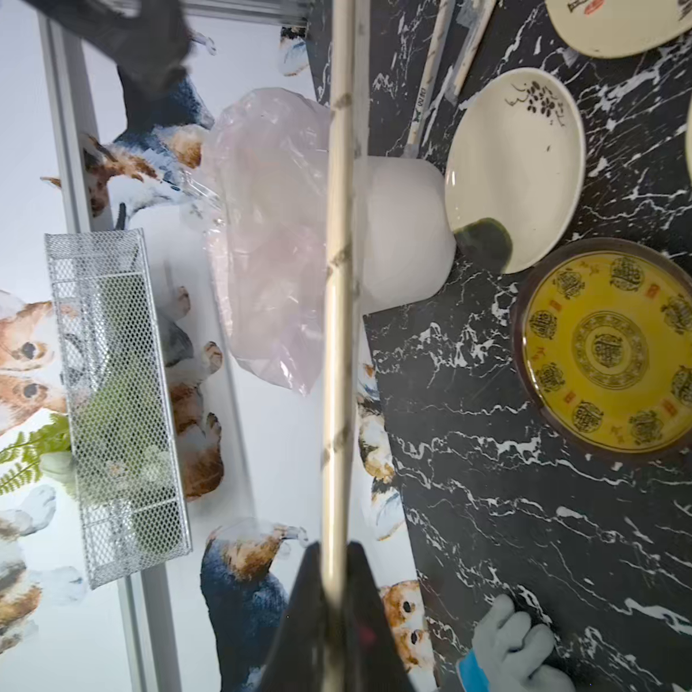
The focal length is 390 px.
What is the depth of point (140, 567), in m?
0.441
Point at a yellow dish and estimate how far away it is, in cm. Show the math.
Location: (620, 364)
Opposite edges: (616, 453), (623, 241)
Span in the image = √((623 − 616)² + (453 − 241)²) = 212 px
True span ≈ 14.2 cm
Depth = focal length × true span / span in the image = 390 × 14.2 / 212 = 26.1 cm
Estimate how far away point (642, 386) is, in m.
0.265
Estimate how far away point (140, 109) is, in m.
0.645
